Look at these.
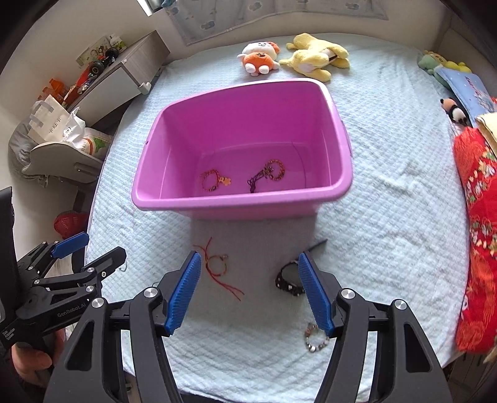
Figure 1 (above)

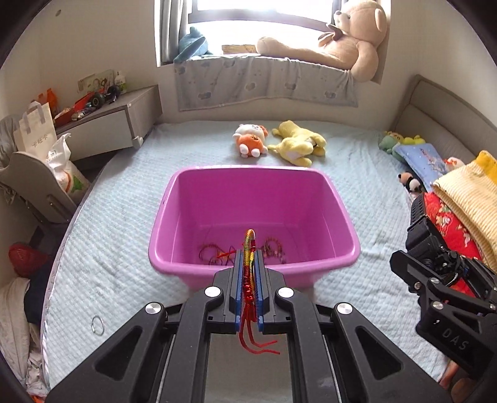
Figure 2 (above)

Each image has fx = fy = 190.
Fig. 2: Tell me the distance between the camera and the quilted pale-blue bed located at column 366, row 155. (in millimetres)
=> 887
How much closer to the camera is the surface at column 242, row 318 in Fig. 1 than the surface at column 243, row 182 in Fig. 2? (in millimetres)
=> 81
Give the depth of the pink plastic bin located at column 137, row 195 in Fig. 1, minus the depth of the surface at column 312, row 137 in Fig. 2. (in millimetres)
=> -487
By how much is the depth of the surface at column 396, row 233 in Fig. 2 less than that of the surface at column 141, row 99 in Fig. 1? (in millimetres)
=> 183
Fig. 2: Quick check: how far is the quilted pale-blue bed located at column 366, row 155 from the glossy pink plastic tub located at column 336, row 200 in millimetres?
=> 756
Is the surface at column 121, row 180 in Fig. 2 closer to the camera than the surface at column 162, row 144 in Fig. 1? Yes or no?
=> no
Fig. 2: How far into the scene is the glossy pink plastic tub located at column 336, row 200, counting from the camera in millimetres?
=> 368
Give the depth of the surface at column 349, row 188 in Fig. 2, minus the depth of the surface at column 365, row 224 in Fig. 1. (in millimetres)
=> 321
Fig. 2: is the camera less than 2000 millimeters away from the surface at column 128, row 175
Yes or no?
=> yes
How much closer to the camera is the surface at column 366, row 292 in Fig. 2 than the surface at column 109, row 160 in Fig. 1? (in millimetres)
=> 231
